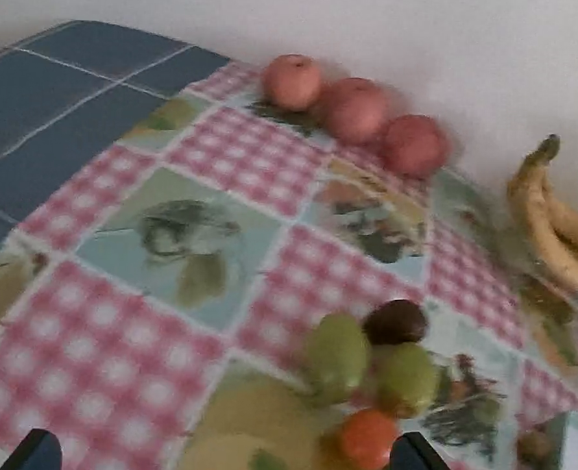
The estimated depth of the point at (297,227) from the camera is 32 cm.
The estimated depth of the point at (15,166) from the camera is 27 cm.
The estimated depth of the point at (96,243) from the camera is 25 cm.
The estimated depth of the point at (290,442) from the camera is 21 cm.
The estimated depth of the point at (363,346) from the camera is 23 cm.
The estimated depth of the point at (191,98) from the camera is 41 cm.
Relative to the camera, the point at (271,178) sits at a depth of 35 cm.
